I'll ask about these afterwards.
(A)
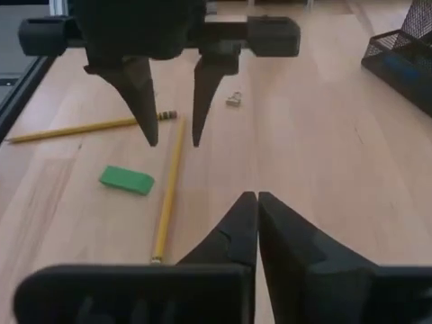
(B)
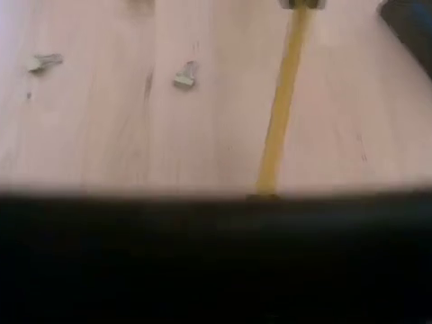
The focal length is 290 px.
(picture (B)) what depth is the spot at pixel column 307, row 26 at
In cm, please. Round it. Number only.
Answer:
24
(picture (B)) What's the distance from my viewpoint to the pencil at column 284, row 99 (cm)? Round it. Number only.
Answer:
22
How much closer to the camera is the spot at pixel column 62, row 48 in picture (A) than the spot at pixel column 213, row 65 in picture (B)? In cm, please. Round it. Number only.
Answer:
3
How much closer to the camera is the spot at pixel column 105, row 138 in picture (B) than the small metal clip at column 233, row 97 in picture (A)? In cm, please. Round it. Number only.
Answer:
15
